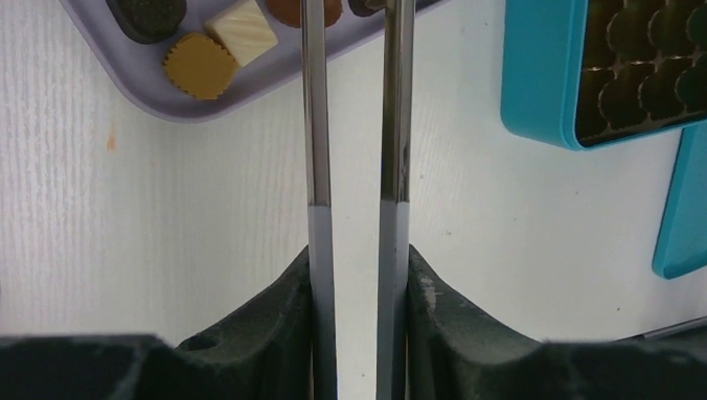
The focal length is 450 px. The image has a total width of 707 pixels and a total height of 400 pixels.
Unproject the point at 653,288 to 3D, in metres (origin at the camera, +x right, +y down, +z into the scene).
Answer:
(0.331, 0.098, 0.487)

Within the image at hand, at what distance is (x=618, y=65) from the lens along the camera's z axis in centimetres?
28.0

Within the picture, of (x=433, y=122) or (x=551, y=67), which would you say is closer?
(x=551, y=67)

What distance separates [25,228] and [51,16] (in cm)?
9.6

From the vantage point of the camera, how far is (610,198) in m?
0.401

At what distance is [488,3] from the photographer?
281 mm

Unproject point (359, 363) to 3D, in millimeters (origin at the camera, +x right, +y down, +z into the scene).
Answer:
(4, 119, 330)

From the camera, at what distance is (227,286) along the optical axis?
0.265m

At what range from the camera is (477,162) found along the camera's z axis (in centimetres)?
31.8

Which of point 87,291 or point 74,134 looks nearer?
point 74,134

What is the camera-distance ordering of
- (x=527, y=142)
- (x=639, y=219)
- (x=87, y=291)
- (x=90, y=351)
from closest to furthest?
(x=90, y=351) → (x=87, y=291) → (x=527, y=142) → (x=639, y=219)

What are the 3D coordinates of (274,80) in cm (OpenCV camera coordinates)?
(-4.0, -6.0, 22.8)

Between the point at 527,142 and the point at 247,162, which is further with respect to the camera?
the point at 527,142

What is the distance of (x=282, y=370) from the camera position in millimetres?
68

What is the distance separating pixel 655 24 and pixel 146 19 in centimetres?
29.8

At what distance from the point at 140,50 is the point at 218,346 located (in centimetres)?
18.0

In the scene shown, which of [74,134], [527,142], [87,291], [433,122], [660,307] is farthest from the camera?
[660,307]

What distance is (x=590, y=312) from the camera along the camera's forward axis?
0.446 meters

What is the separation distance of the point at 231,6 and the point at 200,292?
15.4 cm

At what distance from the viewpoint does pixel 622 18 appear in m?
0.267

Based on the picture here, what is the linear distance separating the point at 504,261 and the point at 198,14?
0.284m

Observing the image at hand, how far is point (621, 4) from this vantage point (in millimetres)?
262

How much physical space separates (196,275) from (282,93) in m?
0.111
